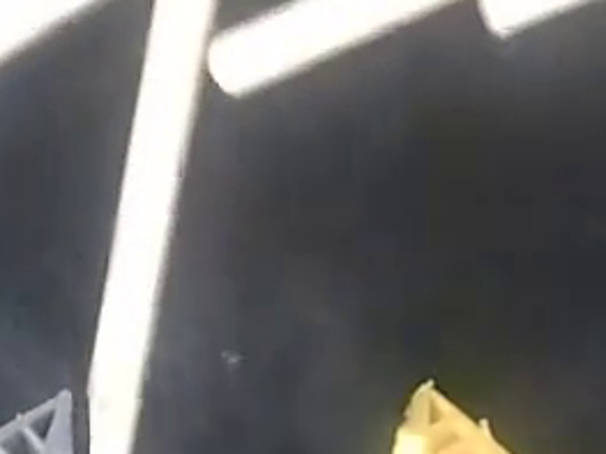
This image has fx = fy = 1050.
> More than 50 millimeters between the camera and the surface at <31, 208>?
Yes
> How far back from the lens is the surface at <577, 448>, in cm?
13.5 centimeters
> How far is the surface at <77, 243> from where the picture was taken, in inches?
4.8 inches
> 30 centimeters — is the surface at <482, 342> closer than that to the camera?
Yes
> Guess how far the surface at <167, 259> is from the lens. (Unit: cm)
12.3 centimeters
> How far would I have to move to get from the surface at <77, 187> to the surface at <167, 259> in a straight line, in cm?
1.4 centimeters
